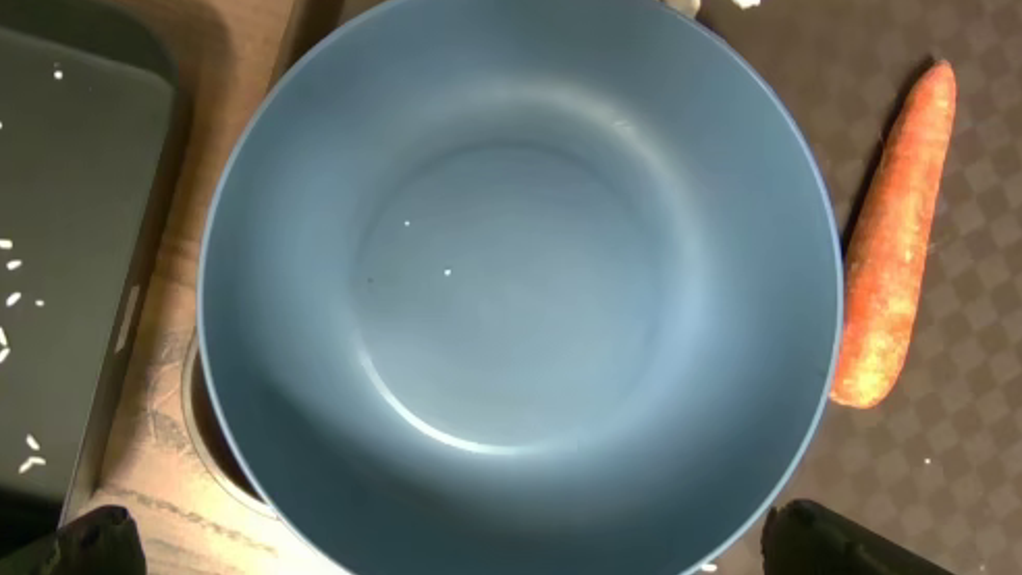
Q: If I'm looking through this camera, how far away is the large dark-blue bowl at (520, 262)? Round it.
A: 0.25m
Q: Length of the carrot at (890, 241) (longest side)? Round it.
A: 0.13m
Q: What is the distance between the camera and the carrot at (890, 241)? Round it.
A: 0.24m
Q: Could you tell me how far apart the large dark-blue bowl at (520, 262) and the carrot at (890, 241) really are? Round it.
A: 0.13m
